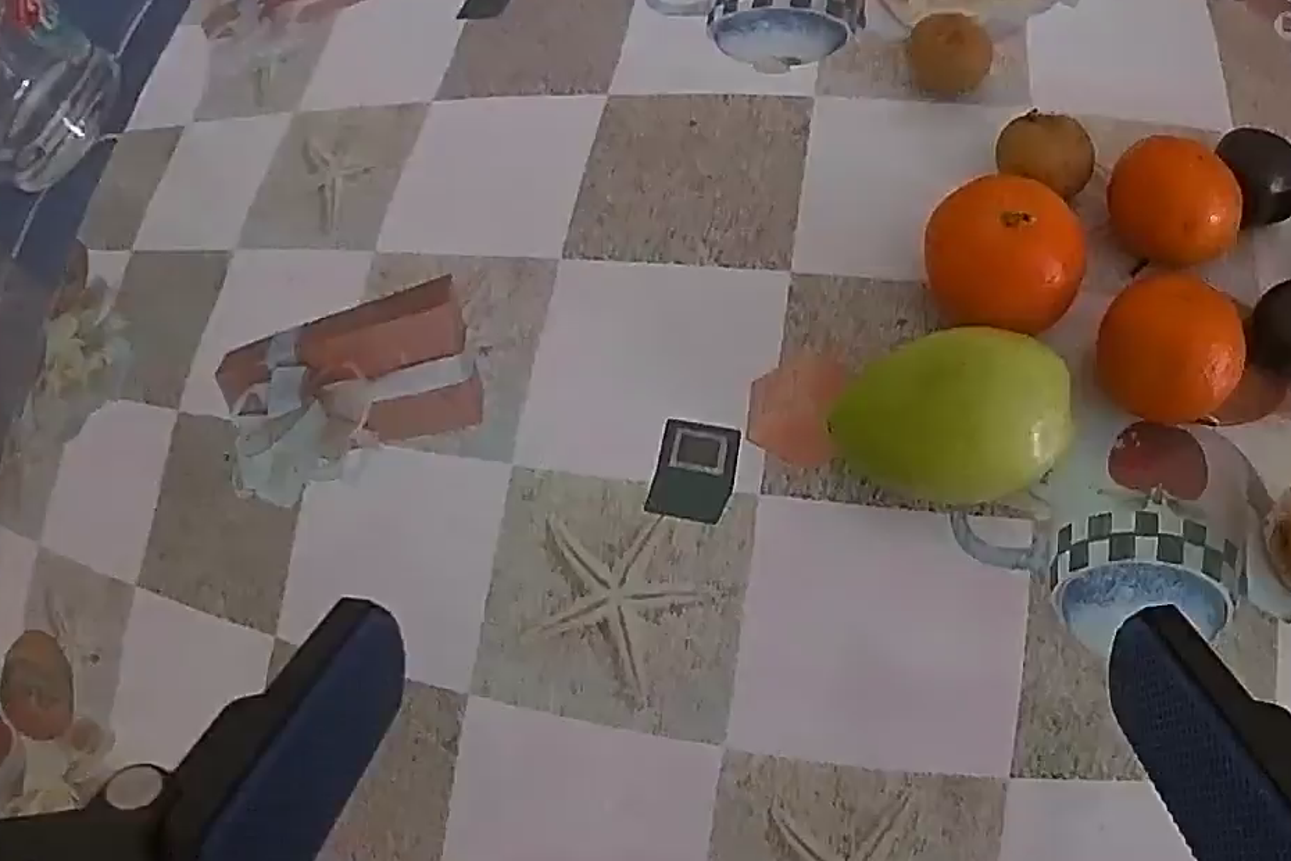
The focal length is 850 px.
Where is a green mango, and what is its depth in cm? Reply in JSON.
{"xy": [961, 415], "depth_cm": 17.4}
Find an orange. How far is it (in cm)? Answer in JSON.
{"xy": [1008, 252], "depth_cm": 18.8}
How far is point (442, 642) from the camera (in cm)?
20.3
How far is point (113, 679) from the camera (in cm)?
20.9
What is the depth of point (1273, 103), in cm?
22.9
